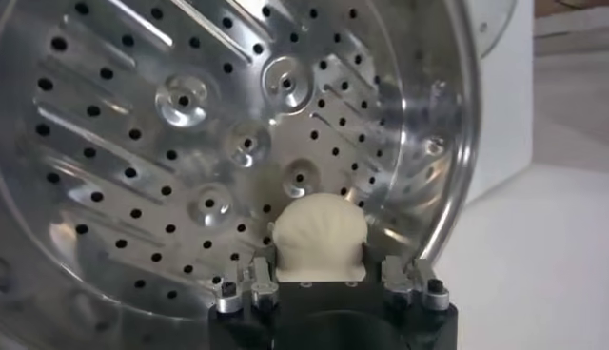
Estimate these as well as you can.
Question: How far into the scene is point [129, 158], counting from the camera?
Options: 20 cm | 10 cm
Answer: 20 cm

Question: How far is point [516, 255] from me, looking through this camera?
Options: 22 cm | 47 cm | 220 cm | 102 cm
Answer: 47 cm

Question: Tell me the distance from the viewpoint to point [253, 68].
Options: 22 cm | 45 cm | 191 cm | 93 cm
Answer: 22 cm

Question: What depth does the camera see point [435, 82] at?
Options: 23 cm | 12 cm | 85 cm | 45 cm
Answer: 23 cm

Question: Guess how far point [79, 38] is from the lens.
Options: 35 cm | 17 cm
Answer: 17 cm

